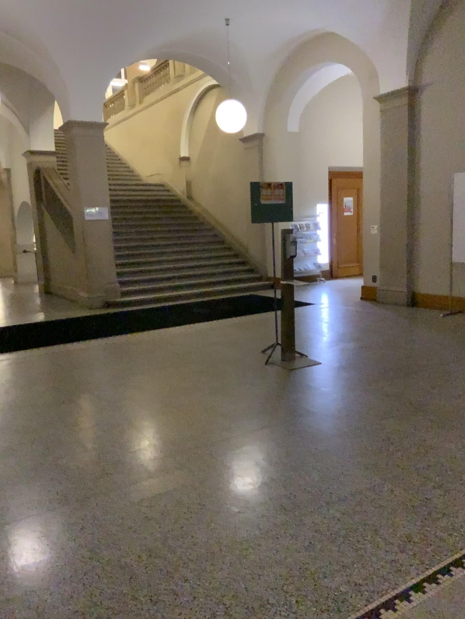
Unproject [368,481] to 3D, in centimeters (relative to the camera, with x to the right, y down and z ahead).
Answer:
(73, 95, 276)

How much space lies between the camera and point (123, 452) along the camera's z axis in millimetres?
3260

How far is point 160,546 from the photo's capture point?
89.3 inches

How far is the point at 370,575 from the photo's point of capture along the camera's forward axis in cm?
203

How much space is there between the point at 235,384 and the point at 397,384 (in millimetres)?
1371

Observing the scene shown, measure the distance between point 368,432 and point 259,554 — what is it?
1.44m

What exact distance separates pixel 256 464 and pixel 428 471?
948mm

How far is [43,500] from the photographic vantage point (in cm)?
271

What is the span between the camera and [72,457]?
322cm

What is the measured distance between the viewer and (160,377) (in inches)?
192

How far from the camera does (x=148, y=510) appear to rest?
101 inches

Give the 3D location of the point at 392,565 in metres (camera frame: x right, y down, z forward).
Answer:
(0.64, 1.05, 2.08)

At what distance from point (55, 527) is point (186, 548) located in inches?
26.5

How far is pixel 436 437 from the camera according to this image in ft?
10.6

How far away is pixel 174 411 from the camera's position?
13.0ft

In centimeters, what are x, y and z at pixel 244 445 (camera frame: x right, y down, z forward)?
(8, 90, 329)
